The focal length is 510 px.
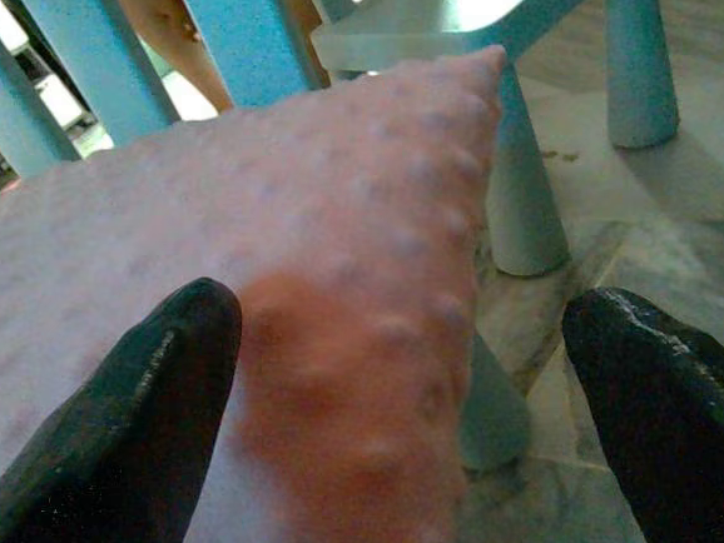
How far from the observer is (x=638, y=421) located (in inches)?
3.11

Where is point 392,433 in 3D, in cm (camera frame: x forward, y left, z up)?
(10.2, -0.6, -3.3)

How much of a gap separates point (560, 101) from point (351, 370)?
3.014 ft

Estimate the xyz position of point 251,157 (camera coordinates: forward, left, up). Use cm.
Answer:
(20.1, 4.4, 4.5)

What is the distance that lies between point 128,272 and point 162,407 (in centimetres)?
9.8

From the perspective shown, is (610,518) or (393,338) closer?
(393,338)

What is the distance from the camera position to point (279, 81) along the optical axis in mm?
278

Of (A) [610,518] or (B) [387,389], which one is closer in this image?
(B) [387,389]

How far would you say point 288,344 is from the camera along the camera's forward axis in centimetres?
10.9

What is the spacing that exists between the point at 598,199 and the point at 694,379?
2.506 ft

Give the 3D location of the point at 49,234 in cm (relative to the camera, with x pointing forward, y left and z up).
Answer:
(21.9, 13.5, 1.6)

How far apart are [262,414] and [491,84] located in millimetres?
174

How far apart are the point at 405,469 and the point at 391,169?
9.5cm

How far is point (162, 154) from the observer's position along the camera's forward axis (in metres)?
0.25

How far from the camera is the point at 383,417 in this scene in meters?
0.10

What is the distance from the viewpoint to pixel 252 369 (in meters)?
0.11

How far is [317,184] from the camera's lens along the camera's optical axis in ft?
0.53

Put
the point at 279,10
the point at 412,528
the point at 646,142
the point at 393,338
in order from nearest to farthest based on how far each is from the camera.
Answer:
the point at 412,528 → the point at 393,338 → the point at 279,10 → the point at 646,142

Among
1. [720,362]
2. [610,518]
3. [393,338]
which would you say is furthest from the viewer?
[610,518]

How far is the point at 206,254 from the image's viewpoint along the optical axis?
0.471 feet

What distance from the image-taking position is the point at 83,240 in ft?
0.64

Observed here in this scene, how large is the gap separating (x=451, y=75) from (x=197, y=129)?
0.14 metres

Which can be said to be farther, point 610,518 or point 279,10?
point 610,518
